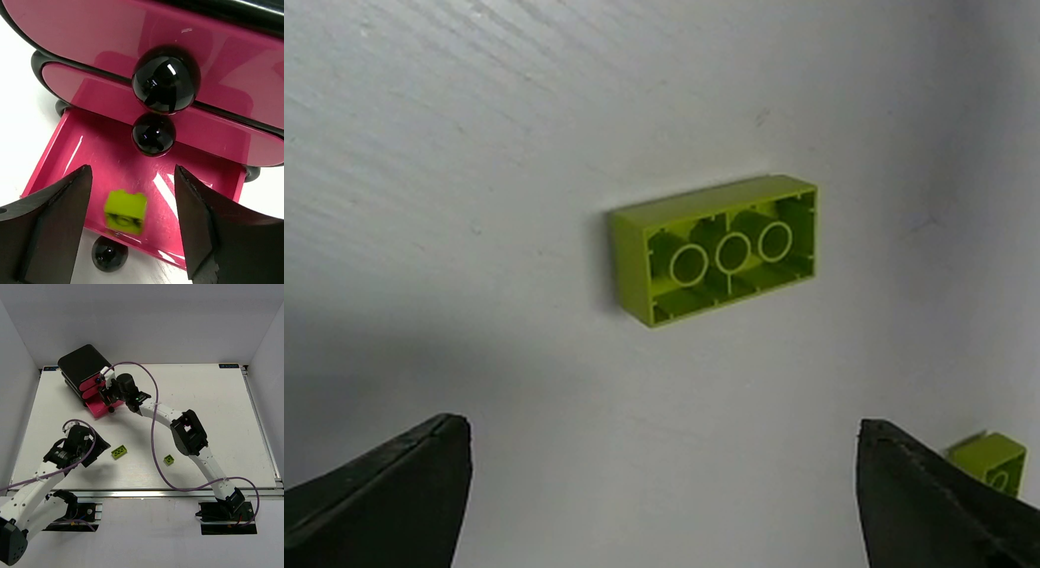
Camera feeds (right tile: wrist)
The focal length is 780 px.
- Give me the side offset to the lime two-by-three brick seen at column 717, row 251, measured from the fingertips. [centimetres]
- Right by 1.4 centimetres
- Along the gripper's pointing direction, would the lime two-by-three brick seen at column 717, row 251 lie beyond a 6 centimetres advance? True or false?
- True
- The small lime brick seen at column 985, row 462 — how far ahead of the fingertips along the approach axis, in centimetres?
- 11.4 centimetres
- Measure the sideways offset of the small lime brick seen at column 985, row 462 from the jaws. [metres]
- Right by 0.148 metres
